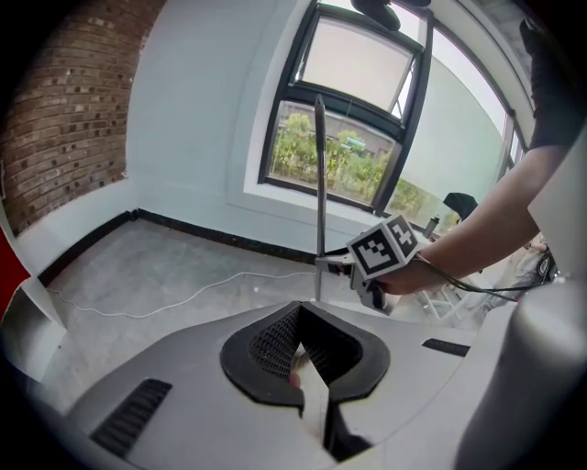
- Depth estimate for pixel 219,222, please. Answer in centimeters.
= 78.2
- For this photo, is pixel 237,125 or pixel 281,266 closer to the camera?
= pixel 237,125
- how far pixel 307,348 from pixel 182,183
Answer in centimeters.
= 98.9
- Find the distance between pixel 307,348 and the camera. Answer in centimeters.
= 8.9
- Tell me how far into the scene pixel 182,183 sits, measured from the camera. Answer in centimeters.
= 66.8
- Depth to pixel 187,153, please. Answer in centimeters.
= 58.8
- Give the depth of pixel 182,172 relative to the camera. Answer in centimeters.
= 63.7
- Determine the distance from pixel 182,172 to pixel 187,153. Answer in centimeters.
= 11.7
